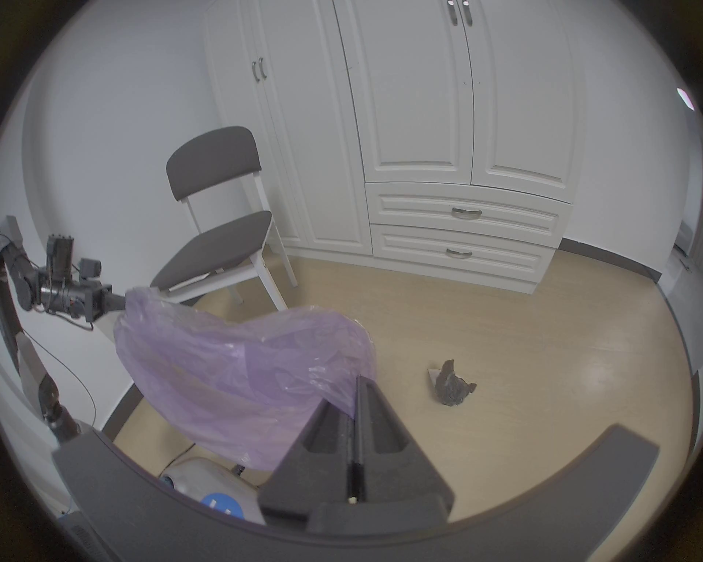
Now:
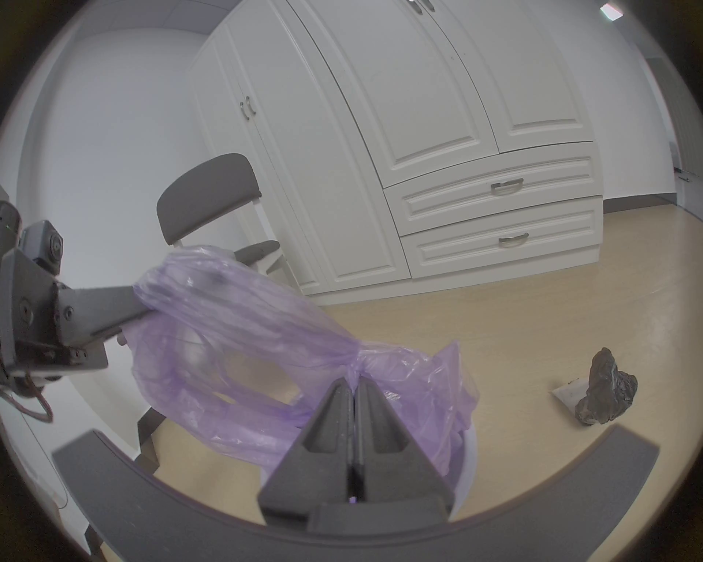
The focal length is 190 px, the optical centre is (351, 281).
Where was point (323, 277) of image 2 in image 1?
[304, 236]
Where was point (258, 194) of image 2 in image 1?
[259, 168]
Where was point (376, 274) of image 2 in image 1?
[346, 245]
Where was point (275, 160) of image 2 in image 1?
[278, 128]
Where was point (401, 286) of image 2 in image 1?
[364, 259]
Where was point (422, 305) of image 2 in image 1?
[375, 279]
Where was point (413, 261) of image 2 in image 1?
[376, 244]
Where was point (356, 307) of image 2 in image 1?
[327, 265]
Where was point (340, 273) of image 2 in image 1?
[318, 237]
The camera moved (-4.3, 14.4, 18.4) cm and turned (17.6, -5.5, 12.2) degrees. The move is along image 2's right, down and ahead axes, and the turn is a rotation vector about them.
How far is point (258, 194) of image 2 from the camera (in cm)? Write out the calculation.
Match in image 1: (259, 168)
Lens distortion: too large to triangulate
Depth ~ 56.0 cm
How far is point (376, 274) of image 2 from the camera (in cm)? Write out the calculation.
Match in image 1: (346, 245)
Lens distortion: small
Corrected for the turn = (346, 245) rotated by (-17.6, 5.5, -12.2) degrees = (363, 303)
Parallax in y = 303 - 274 = 29 px
Pixels from centre = 303 - 281 = 22 px
Depth = (focal length * move down - pixels from centre * move ahead) / parallax = (190 * 14.4 - 22 * 18.4) / 29 = (2736 - 404.8) / 29 = 2331.2 / 29 = 80.4 cm
